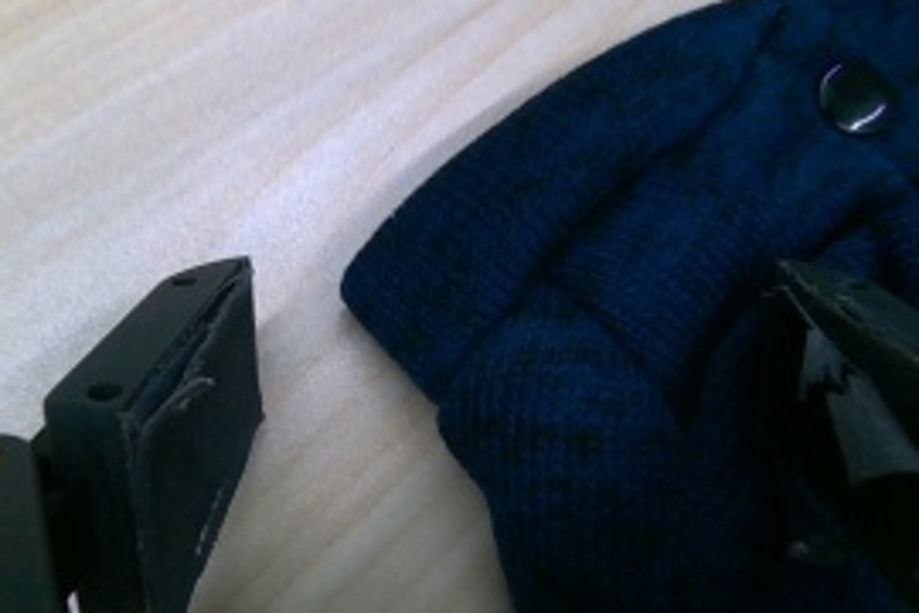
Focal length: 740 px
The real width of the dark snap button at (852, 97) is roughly 0.4 in.
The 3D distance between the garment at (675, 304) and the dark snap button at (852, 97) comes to 1.7 in.
